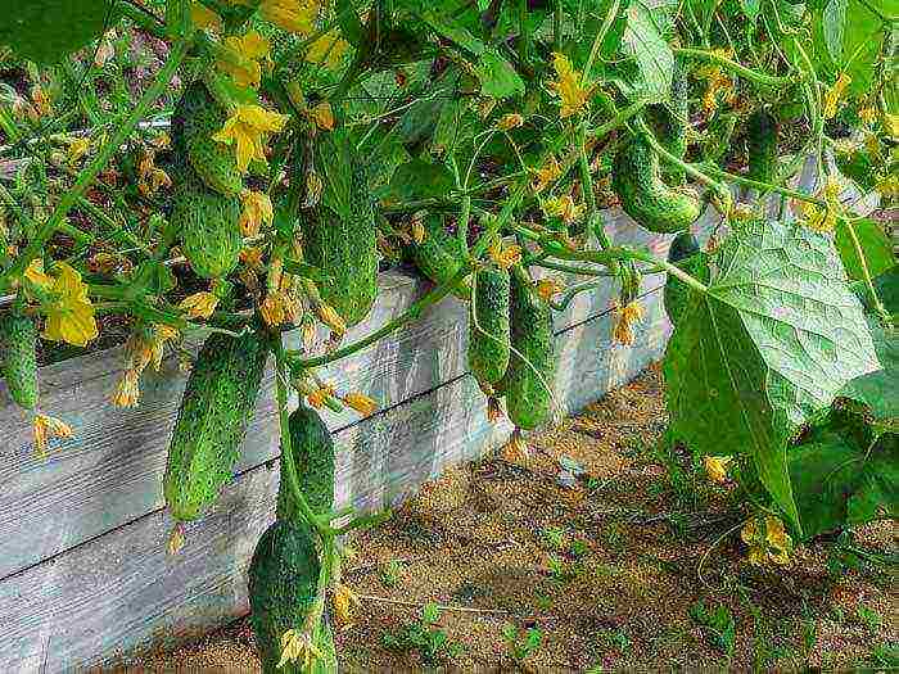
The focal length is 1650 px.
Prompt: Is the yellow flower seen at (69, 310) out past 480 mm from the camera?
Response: yes

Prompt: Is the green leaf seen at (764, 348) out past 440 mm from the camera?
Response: yes

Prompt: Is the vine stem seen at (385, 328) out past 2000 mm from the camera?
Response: no

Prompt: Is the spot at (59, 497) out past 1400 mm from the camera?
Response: no

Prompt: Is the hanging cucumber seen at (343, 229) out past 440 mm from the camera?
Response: yes

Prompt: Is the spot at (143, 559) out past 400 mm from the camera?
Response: yes

